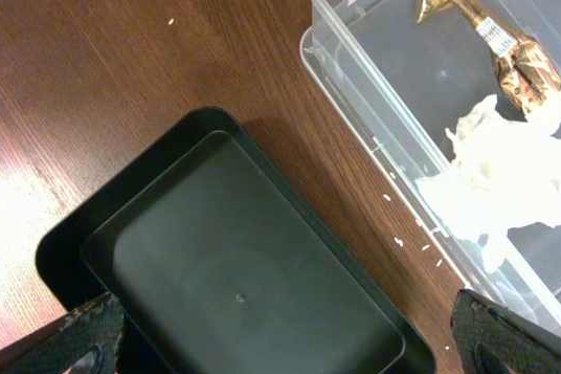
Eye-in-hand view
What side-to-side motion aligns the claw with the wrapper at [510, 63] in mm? 175 mm to the right
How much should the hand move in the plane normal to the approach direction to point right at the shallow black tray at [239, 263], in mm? 44 mm to the left, 114 mm down
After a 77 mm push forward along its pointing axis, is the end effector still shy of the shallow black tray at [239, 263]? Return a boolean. true
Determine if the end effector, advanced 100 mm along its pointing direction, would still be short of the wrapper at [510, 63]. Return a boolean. true
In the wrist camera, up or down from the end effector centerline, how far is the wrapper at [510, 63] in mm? 45 mm up
